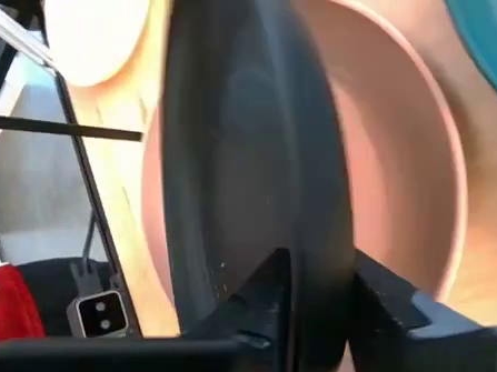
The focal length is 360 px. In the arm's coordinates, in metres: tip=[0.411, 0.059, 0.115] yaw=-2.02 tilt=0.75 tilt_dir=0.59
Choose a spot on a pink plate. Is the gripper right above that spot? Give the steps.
Pink plate: at (418, 190)
Going straight down, the gripper lands at: (401, 241)
Offset right in the image ≈ 0.008 m
Offset up in the image ≈ 0.024 m
Image right, in the arm's axes = (cos(yaw), sin(yaw)) = (cos(-2.02), sin(-2.02)) = (-0.434, -0.901)
Image up, in the arm's axes = (-sin(yaw), cos(yaw)) = (0.901, -0.434)
Move = offset right * image right + offset up * image up = 0.008 * (-0.434, -0.901) + 0.024 * (0.901, -0.434) = (0.018, -0.018) m
Target = tip + move = (0.411, 0.059) + (0.018, -0.018) = (0.429, 0.041) m
Distance to move = sqrt(0.018^2 + (-0.018)^2) = 0.025 m
Lined up (within 0.02 m)? 0.025 >= 0.02, so no
